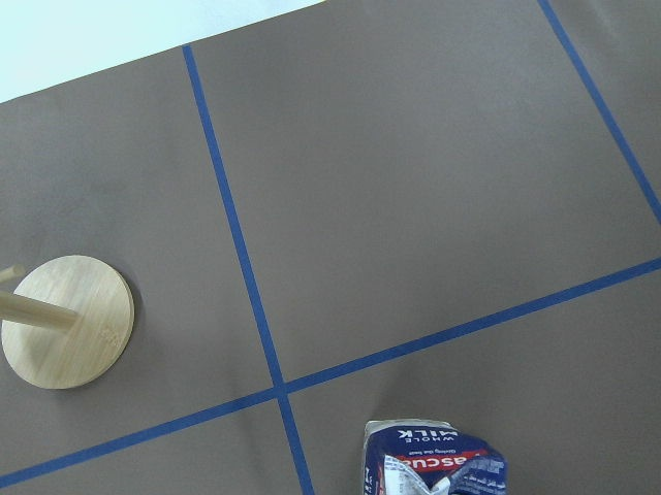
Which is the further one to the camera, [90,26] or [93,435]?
[90,26]

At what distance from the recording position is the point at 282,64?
1.773 feet

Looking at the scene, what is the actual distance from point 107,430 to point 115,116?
1.088ft

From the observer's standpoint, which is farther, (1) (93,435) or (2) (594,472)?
(1) (93,435)

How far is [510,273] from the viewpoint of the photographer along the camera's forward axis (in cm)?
46.1

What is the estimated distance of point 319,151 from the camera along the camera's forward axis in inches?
20.01

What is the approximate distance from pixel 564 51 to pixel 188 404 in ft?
1.758

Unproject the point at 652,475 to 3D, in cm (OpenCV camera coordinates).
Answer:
(27.4, 19.3, 40.6)

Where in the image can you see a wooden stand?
[67, 322]

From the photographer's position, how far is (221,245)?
0.486 m

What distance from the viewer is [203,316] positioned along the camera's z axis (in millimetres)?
467

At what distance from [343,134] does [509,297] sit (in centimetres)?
23.6

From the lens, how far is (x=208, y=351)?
457 millimetres

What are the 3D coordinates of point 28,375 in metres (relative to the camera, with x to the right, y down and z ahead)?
(-0.284, 0.118, 0.449)

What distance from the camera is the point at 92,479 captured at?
0.432 m

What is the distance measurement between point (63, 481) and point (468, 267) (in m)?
0.423

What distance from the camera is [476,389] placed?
43.4 centimetres

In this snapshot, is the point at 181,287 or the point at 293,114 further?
the point at 293,114
